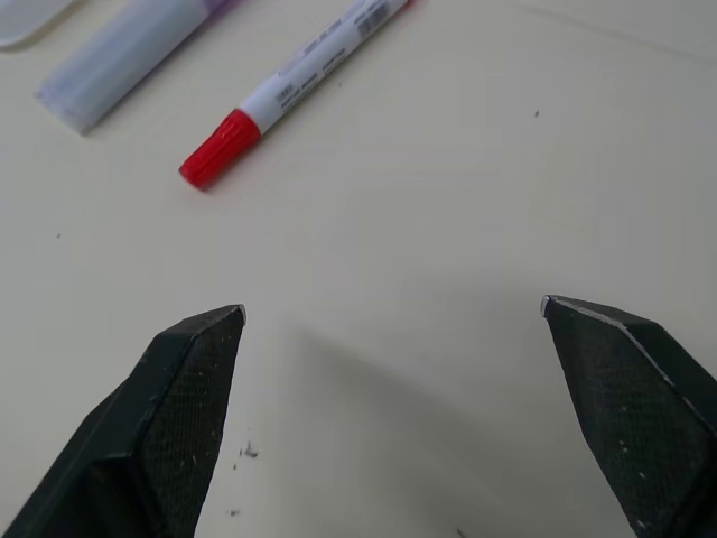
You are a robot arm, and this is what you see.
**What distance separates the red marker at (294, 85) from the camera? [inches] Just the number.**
6.6

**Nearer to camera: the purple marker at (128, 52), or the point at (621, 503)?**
point at (621, 503)

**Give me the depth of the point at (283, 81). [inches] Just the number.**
6.5

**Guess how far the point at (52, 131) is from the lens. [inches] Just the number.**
7.4

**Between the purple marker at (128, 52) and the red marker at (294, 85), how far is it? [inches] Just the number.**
2.9

